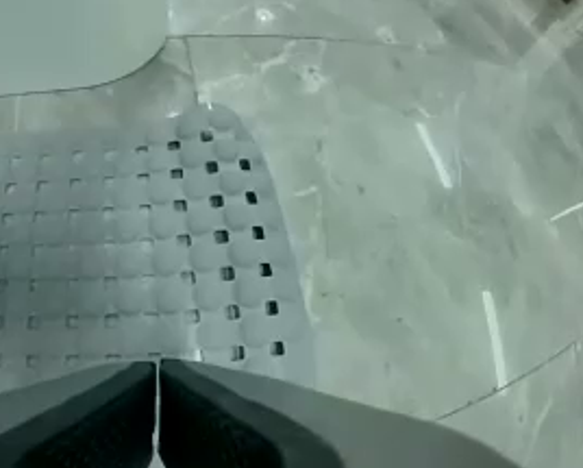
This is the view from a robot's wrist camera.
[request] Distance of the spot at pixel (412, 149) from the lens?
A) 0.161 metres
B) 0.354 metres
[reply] B)
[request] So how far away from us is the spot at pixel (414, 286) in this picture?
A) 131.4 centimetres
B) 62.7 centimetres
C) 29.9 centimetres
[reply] C)
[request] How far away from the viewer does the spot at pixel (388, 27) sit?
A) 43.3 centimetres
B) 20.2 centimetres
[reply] A)
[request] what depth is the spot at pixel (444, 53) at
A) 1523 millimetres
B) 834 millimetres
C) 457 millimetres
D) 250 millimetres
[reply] C)
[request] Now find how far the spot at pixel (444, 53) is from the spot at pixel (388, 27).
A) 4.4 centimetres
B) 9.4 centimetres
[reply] B)
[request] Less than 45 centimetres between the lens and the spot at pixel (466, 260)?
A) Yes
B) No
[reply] A)
